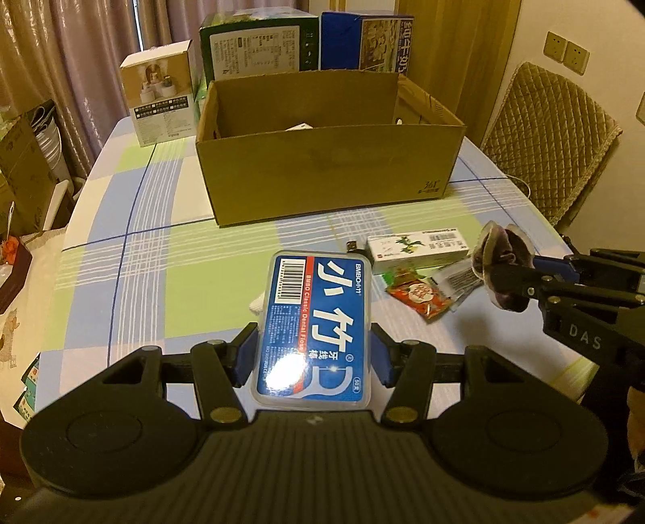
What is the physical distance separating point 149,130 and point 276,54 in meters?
0.287

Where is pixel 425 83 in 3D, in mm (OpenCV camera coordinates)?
(342, -534, 780)

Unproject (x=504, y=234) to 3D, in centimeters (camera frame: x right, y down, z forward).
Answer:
(13.2, -1.5, 18.0)

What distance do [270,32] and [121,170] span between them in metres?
0.370

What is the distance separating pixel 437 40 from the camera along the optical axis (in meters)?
0.666

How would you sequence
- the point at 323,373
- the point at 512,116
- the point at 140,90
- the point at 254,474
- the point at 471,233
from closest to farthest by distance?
1. the point at 254,474
2. the point at 323,373
3. the point at 471,233
4. the point at 140,90
5. the point at 512,116

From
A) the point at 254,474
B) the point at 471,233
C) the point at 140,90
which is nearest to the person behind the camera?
the point at 254,474

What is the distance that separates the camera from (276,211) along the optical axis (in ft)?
1.270

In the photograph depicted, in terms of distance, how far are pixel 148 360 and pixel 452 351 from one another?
0.290 metres

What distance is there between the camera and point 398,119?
0.516 metres

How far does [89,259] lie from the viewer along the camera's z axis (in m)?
0.345

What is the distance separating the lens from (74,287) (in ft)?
1.029

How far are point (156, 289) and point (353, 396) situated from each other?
11.41 inches

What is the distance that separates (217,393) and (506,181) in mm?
602

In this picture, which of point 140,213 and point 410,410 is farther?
point 140,213

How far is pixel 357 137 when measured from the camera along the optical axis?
12.60 inches

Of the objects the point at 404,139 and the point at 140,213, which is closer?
the point at 404,139

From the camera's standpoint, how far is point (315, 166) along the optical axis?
13.52 inches

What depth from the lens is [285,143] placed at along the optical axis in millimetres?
309

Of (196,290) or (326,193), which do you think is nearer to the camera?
(196,290)

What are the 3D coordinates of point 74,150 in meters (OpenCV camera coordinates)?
(-1.316, -0.573, 1.178)

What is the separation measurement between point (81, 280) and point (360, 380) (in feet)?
1.296

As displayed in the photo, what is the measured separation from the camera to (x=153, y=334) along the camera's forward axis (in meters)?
0.286
